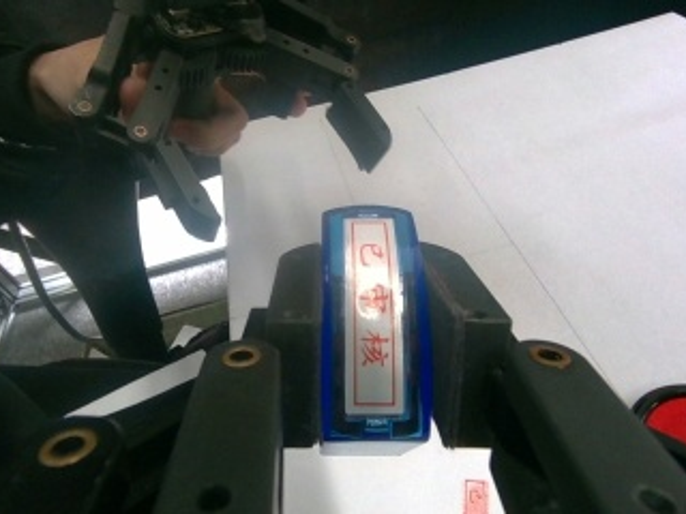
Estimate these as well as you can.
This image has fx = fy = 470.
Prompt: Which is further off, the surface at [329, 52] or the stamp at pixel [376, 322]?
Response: surface at [329, 52]

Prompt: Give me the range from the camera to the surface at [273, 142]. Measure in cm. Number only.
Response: 45.4

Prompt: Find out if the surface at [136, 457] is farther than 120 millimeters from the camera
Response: no

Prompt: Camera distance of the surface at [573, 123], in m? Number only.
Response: 0.399

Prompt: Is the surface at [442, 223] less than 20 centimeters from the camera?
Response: no

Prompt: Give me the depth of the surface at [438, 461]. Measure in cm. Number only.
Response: 23.2

